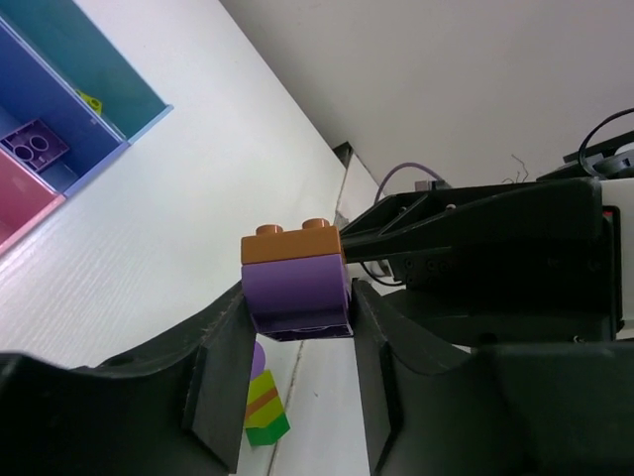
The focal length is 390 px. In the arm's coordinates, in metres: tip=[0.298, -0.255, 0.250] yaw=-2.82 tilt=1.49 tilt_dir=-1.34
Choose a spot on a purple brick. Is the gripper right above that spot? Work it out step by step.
Purple brick: pixel (295, 288)
Spot straight below the gripper: (60, 386)
Gap right in the image ≈ -0.018 m, after correcting for the viewing angle (in raw pixels, the point is right of the landing spot)
Gap up in the image ≈ -0.012 m, after correcting for the viewing angle (in raw pixels, the point is above the landing spot)
Image right, in the arm's axes = (cos(yaw), sin(yaw)) = (cos(-2.82), sin(-2.82)) = (-0.949, -0.316)
Image up, in the arm's axes = (-sin(yaw), cos(yaw)) = (0.316, -0.949)
Move = gap right × image right + gap up × image up = -0.018 × (-0.949, -0.316) + (-0.012) × (0.316, -0.949) = (0.013, 0.017) m
New position = tip + move = (0.298, -0.255) + (0.013, 0.017) = (0.311, -0.238) m
Distance to move = √(0.013² + 0.017²) = 0.021 m
Lined up (within 0.02 m)? 0.021 ≥ 0.02, so no
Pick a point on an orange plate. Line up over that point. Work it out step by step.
Orange plate: pixel (292, 243)
Spot straight below the gripper: (60, 386)
Gap right in the image ≈ -0.023 m, after correcting for the viewing angle (in raw pixels, the point is right of the landing spot)
Gap up in the image ≈ 0.001 m
Image right, in the arm's axes = (cos(yaw), sin(yaw)) = (cos(-2.82), sin(-2.82)) = (-0.949, -0.316)
Image up, in the arm's axes = (-sin(yaw), cos(yaw)) = (0.316, -0.949)
Move = gap right × image right + gap up × image up = -0.023 × (-0.949, -0.316) + 0.001 × (0.316, -0.949) = (0.022, 0.006) m
New position = tip + move = (0.298, -0.255) + (0.022, 0.006) = (0.320, -0.249) m
Distance to move = √(0.022² + 0.006²) = 0.023 m
Lined up to begin with (within 0.02 m)? 0.023 ≥ 0.02, so no
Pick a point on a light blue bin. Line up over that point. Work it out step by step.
Light blue bin: pixel (69, 51)
Spot straight below the gripper: (60, 386)
Gap right in the image ≈ -0.097 m, after correcting for the viewing angle (in raw pixels, the point is right of the landing spot)
Gap up in the image ≈ 0.268 m
Image right, in the arm's axes = (cos(yaw), sin(yaw)) = (cos(-2.82), sin(-2.82)) = (-0.949, -0.316)
Image up, in the arm's axes = (-sin(yaw), cos(yaw)) = (0.316, -0.949)
Move = gap right × image right + gap up × image up = -0.097 × (-0.949, -0.316) + 0.268 × (0.316, -0.949) = (0.177, -0.224) m
New position = tip + move = (0.298, -0.255) + (0.177, -0.224) = (0.475, -0.479) m
Distance to move = √(0.177² + (-0.224)²) = 0.285 m
Lined up to begin with (within 0.02 m)? 0.285 ≥ 0.02, so no
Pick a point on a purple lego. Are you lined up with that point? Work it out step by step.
Purple lego: pixel (35, 144)
Spot straight below the gripper: (60, 386)
Gap right in the image ≈ -0.084 m
Gap up in the image ≈ 0.167 m
Image right, in the arm's axes = (cos(yaw), sin(yaw)) = (cos(-2.82), sin(-2.82)) = (-0.949, -0.316)
Image up, in the arm's axes = (-sin(yaw), cos(yaw)) = (0.316, -0.949)
Move = gap right × image right + gap up × image up = -0.084 × (-0.949, -0.316) + 0.167 × (0.316, -0.949) = (0.132, -0.132) m
New position = tip + move = (0.298, -0.255) + (0.132, -0.132) = (0.430, -0.387) m
Distance to move = √(0.132² + (-0.132)²) = 0.187 m
Lined up (within 0.02 m)? 0.187 ≥ 0.02, so no
